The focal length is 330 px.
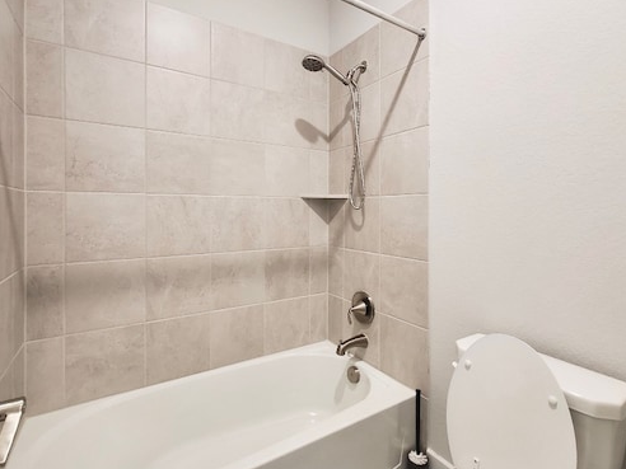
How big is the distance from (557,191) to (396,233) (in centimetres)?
62

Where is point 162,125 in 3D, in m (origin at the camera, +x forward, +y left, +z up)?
(1.37, 0.63, 0.46)

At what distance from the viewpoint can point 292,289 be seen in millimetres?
1746

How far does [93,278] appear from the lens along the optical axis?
4.28 ft

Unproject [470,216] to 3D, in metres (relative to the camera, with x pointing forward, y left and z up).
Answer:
(1.11, -0.54, 0.06)

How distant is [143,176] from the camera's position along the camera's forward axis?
1.35 m

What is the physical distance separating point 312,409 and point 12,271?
4.48 feet

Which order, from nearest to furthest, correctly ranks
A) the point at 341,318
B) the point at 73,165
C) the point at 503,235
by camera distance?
1. the point at 503,235
2. the point at 73,165
3. the point at 341,318

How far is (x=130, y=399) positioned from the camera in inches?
53.4

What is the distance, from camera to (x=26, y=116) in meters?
1.16

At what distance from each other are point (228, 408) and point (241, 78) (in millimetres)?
1540

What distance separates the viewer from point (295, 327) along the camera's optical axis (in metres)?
1.77

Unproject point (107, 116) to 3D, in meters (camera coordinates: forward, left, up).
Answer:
(1.27, 0.80, 0.46)

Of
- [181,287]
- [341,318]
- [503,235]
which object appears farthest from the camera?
[341,318]

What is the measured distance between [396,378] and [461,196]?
2.73 ft

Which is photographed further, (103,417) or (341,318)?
(341,318)

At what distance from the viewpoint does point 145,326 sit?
4.63 feet

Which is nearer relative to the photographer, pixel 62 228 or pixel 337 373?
pixel 62 228

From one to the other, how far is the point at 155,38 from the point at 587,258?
1697 millimetres

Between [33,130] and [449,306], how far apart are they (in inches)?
63.8

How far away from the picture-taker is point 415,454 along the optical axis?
131 centimetres

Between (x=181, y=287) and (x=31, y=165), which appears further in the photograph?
(x=181, y=287)

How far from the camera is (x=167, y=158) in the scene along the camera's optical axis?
1391mm
